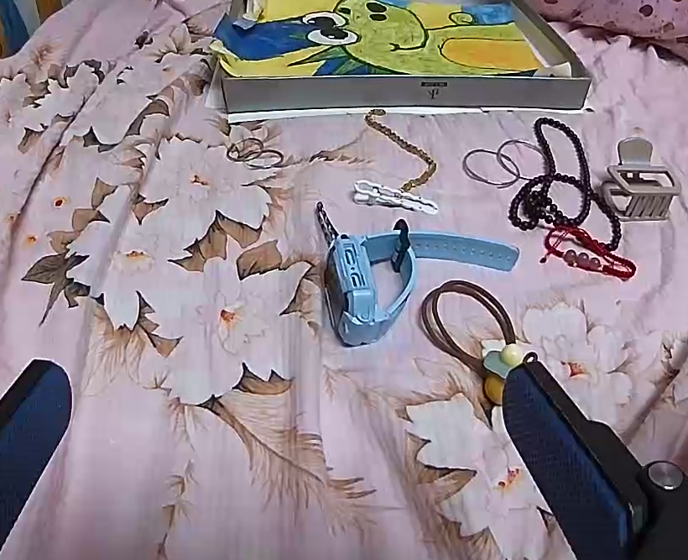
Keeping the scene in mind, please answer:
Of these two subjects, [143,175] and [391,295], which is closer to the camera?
[391,295]

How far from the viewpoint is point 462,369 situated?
0.830 ft

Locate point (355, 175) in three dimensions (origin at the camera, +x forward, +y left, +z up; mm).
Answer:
(363, -9, 74)

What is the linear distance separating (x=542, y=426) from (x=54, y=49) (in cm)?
57.1

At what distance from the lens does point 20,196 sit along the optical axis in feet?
1.04

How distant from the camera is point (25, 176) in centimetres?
33.1

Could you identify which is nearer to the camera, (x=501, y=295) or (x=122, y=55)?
(x=501, y=295)

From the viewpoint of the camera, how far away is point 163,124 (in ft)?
1.21

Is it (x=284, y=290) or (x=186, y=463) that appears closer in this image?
(x=186, y=463)

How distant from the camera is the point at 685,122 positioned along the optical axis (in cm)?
43.6

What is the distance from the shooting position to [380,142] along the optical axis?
39.4 cm

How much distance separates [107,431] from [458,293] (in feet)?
0.66

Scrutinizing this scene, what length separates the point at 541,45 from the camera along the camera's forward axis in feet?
1.69

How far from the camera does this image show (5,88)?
0.38 m

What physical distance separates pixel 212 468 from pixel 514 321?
17.6 cm

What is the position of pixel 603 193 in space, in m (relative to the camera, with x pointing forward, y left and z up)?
(0.360, -0.202, 0.061)

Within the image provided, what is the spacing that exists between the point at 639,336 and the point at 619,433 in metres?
0.07

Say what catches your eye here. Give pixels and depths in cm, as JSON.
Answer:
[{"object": "blue watch", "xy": [368, 276], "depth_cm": 25.8}, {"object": "bed", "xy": [96, 154], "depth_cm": 34.8}]
